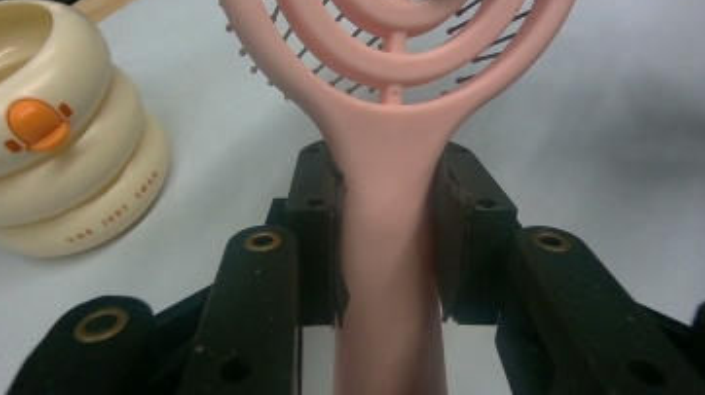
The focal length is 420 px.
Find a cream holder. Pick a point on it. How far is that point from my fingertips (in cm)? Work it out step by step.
Where the fingertips would meet: pixel (379, 189), depth ≈ 11.4 cm
Cream holder: pixel (51, 152), depth ≈ 17.7 cm
Ahead = object depth - fingertip depth = 17.7 - 11.4 = 6.3 cm
Right of the fingertips ≈ -13.2 cm
Down from the fingertips ≈ -1.1 cm
Distance = √(ahead² + right² + down²) = √(6.3² + (-13.2)² + (-1.1)²) = 14.7 cm
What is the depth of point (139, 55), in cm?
33.0
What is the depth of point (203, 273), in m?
0.21
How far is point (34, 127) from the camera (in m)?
0.16
